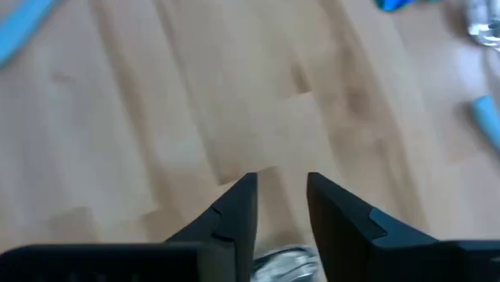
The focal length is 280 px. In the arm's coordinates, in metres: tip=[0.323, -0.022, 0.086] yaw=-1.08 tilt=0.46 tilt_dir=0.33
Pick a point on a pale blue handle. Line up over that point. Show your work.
Pale blue handle: at (16, 28)
Where the gripper would land: (267, 178)
Error right in the image: about -0.165 m
Error up in the image: about 0.096 m
Image right, in the arm's axes = (cos(yaw), sin(yaw)) = (cos(-1.08), sin(-1.08)) = (0.471, -0.882)
Image up, in the arm's axes = (-sin(yaw), cos(yaw)) = (0.882, 0.471)
Move = error right * image right + error up * image up = -0.165 * (0.471, -0.882) + 0.096 * (0.882, 0.471) = (0.007, 0.191) m
Target = tip + move = (0.323, -0.022) + (0.007, 0.191) = (0.330, 0.169) m
Distance to move = sqrt(0.007^2 + 0.191^2) = 0.191 m
Lined up before the move (within 0.02 m)? 0.191 >= 0.02, so no
